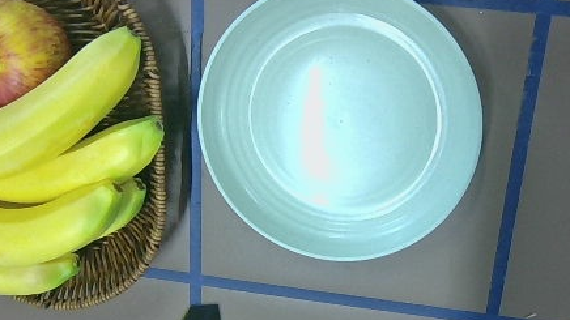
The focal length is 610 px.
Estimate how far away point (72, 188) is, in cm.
41.2
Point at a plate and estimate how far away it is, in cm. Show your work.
Pixel: (340, 106)
Edge pixels: (198, 119), (481, 119)
Apparent size = 481 - 198 = 283 px
Physical size ~ 19.5 cm
Depth = focal length * physical size / apparent size = 610 * 19.5 / 283 = 42.0 cm
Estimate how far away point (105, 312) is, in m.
0.516
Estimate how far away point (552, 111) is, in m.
0.421
